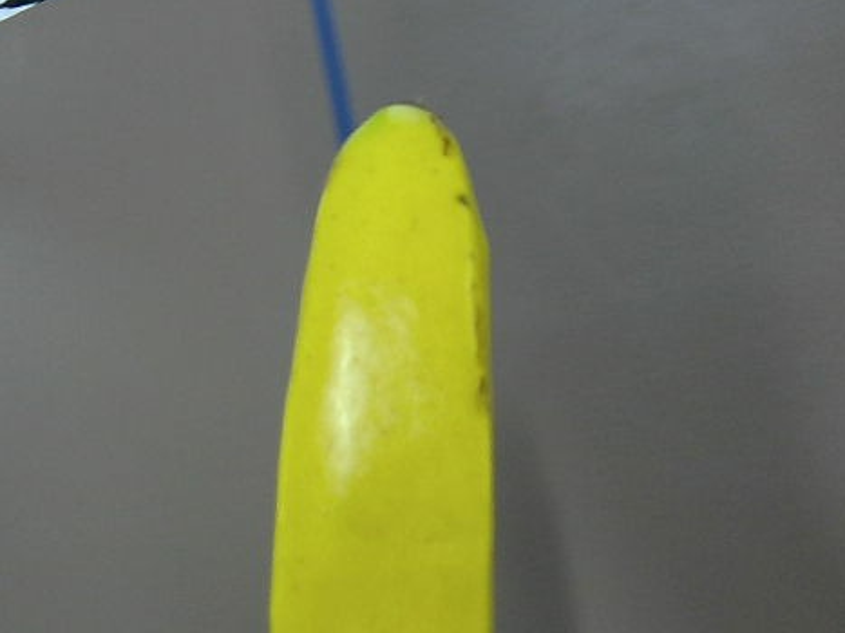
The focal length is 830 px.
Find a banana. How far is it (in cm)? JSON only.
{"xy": [382, 563], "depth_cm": 10.9}
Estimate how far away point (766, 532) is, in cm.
32.6
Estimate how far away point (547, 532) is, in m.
0.36
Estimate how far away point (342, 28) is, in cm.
41.1
